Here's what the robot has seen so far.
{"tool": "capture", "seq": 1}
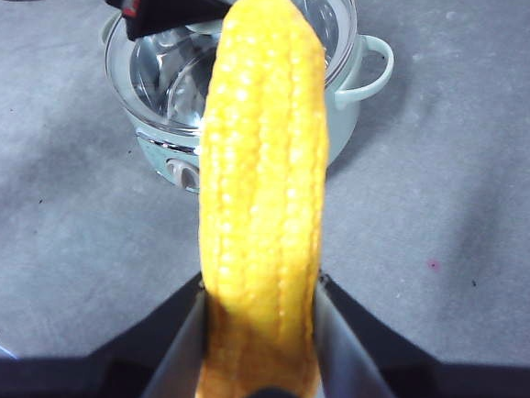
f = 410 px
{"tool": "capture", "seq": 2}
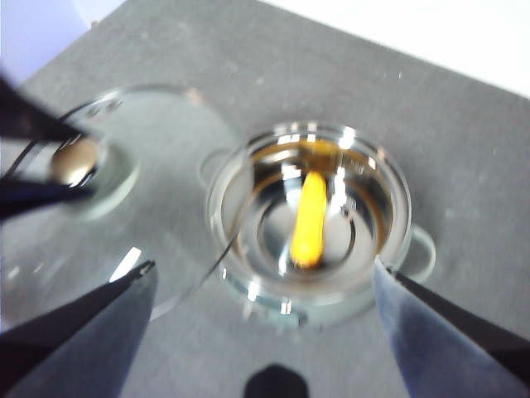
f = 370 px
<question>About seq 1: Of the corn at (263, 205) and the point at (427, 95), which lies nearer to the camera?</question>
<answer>The nearer one is the corn at (263, 205).</answer>
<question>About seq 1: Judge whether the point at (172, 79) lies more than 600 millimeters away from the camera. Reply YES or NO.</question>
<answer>NO.</answer>
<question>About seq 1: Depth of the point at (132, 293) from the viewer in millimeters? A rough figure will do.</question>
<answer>The depth is 432 millimeters.</answer>
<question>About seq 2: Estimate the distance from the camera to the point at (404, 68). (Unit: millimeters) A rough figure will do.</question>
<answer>I'd estimate 695 millimeters.</answer>
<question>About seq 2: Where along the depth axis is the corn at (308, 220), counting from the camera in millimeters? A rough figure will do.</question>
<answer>The camera is 473 millimeters from the corn at (308, 220).</answer>
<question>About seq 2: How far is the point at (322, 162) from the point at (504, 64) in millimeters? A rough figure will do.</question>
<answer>Around 382 millimeters, point to point.</answer>
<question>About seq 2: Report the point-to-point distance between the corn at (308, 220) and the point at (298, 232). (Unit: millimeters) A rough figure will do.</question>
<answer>Estimated: 20 millimeters.</answer>
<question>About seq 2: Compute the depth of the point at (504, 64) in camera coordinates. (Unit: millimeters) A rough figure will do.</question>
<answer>The camera is 618 millimeters from the point at (504, 64).</answer>
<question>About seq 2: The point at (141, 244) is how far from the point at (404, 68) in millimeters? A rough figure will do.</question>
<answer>About 557 millimeters, straight-line.</answer>
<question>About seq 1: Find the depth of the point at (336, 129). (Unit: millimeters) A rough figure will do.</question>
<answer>I'd say 399 millimeters.</answer>
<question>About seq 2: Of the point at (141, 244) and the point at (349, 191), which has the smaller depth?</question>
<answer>The point at (349, 191), by the look of it.</answer>
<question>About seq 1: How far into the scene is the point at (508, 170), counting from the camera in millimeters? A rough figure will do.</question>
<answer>Roughly 425 millimeters from the viewpoint.</answer>
